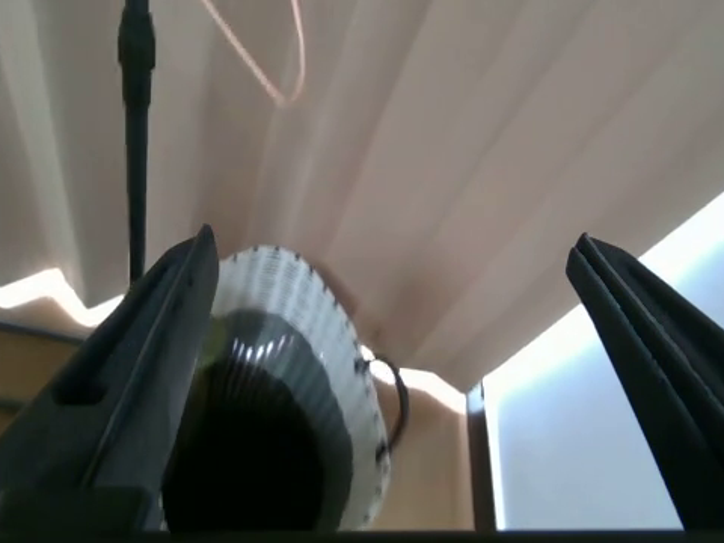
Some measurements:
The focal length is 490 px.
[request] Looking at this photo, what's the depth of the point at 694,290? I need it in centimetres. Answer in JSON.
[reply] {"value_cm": 77.5}
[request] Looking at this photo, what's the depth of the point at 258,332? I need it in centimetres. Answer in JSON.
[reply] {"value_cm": 91.9}
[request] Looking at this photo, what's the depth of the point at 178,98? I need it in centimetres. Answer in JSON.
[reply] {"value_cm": 72.2}
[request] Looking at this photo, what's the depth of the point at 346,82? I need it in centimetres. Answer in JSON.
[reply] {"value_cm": 70.8}
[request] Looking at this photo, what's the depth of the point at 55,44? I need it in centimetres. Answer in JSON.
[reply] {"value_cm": 65.3}
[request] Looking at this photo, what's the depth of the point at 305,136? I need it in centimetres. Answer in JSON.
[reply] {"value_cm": 78.6}
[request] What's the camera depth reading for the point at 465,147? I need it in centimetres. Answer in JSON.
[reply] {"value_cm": 76.2}
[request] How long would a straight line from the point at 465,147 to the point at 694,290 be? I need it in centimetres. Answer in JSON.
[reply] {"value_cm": 43.3}
